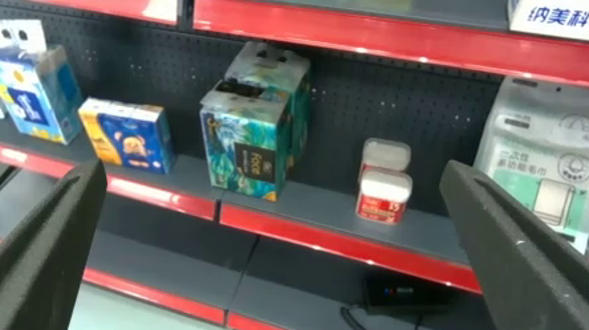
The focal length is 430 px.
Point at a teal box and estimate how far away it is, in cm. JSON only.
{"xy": [33, 78], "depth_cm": 80.2}
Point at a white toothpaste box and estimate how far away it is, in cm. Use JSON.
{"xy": [581, 7], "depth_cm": 41.6}
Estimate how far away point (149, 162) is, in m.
0.843
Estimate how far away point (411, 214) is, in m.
0.786
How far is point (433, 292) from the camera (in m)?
1.016
